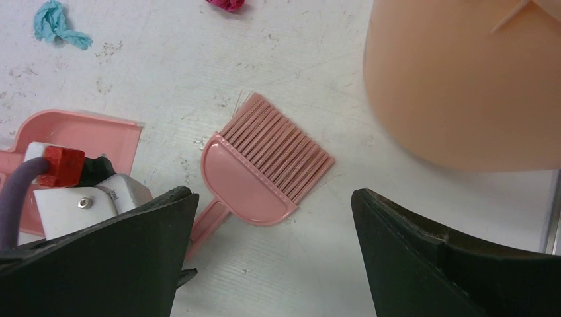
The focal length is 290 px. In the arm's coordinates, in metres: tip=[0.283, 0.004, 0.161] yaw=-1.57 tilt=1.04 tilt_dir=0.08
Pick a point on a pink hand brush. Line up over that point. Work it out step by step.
Pink hand brush: pixel (263, 163)
Spot straight below the gripper: (293, 199)
Error right in the image ≈ -0.033 m
Error up in the image ≈ 0.039 m
Image right, in the arm's axes = (cos(yaw), sin(yaw)) = (cos(-1.57), sin(-1.57)) = (0.001, -1.000)
Image up, in the arm's axes = (-sin(yaw), cos(yaw)) = (1.000, 0.001)
Move = error right · image right + error up · image up = -0.033 · (0.001, -1.000) + 0.039 · (1.000, 0.001) = (0.039, 0.033) m
Target = tip + move = (0.283, 0.004) + (0.039, 0.033) = (0.322, 0.037) m
Length of the move = √(0.039² + 0.033²) = 0.051 m
Already lined up (within 0.02 m)? 0.051 ≥ 0.02, so no
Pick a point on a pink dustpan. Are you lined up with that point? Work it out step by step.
Pink dustpan: pixel (100, 135)
Spot straight below the gripper: (293, 199)
Error right in the image ≈ -0.231 m
Error up in the image ≈ 0.076 m
Image right, in the arm's axes = (cos(yaw), sin(yaw)) = (cos(-1.57), sin(-1.57)) = (0.001, -1.000)
Image up, in the arm's axes = (-sin(yaw), cos(yaw)) = (1.000, 0.001)
Move = error right · image right + error up · image up = -0.231 · (0.001, -1.000) + 0.076 · (1.000, 0.001) = (0.076, 0.231) m
Target = tip + move = (0.283, 0.004) + (0.076, 0.231) = (0.359, 0.235) m
Length of the move = √(0.076² + 0.231²) = 0.243 m
Lined up (within 0.02 m)? 0.243 ≥ 0.02, so no
